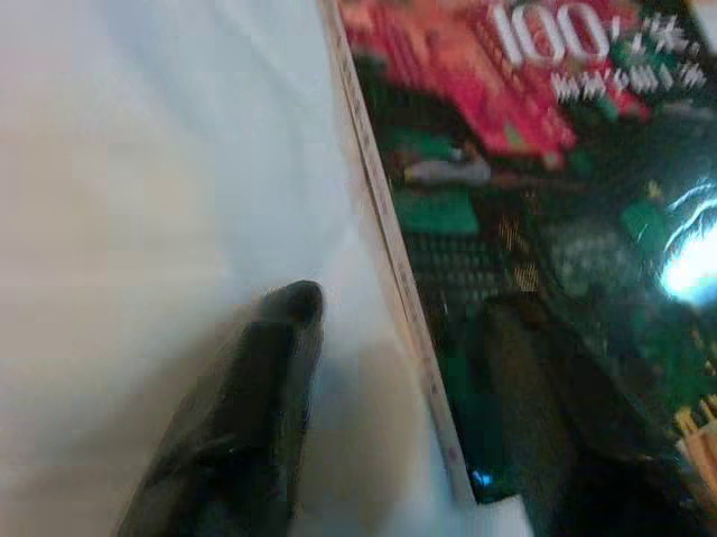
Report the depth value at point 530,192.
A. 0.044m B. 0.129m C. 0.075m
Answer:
B. 0.129m
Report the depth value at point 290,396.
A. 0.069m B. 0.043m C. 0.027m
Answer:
A. 0.069m
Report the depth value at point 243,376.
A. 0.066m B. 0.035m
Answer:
A. 0.066m
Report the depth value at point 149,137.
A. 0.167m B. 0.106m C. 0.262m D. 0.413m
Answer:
B. 0.106m
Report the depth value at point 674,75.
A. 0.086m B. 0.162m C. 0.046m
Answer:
B. 0.162m
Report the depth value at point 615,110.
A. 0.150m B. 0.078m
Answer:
A. 0.150m
